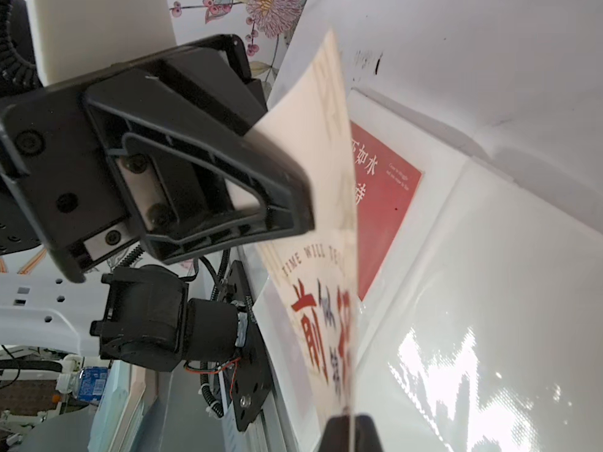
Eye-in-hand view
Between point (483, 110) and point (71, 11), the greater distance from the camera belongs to point (483, 110).
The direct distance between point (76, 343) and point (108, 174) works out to 31 cm.
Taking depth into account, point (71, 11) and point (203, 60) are 4 cm apart.
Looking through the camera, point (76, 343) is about 40 cm away.
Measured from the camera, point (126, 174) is 14 cm away.
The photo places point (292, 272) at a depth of 14 cm.
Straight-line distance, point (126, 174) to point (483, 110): 19 cm.
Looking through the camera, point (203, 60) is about 14 cm away.
